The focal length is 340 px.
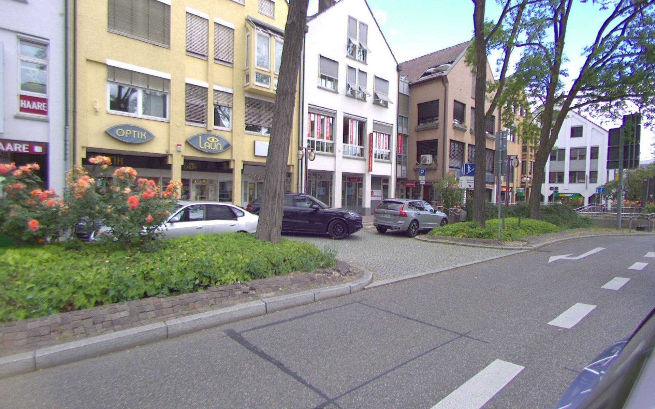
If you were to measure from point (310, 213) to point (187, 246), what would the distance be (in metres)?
7.77

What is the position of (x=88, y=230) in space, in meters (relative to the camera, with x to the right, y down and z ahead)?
(-3.51, 0.43, 5.06)

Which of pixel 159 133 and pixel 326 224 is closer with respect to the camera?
pixel 326 224

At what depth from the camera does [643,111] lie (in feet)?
54.5

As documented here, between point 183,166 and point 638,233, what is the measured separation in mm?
23887

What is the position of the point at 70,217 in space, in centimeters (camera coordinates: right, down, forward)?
(-364, 23, 487)

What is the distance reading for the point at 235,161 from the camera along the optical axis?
18420 millimetres

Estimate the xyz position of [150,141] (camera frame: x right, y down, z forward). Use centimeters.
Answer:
(-799, -264, 1573)

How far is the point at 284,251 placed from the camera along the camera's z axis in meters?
6.31

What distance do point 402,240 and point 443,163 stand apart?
1745 cm

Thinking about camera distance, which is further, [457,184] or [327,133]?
[457,184]

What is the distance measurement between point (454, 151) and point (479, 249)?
74.0 feet

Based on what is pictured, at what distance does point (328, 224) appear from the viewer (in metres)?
13.5

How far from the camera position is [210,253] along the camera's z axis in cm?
540

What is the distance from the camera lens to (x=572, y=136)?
166ft

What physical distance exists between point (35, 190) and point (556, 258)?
11.6 metres

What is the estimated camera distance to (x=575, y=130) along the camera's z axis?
53.6m

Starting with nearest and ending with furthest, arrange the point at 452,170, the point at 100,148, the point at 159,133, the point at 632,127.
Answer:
the point at 100,148 → the point at 159,133 → the point at 632,127 → the point at 452,170

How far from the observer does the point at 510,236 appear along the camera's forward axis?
1214 centimetres

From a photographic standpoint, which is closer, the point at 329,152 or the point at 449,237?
the point at 449,237

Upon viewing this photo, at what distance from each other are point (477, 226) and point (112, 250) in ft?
39.5

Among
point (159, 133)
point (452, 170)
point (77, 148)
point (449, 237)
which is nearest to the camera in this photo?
point (449, 237)

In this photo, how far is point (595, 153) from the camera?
51710 mm
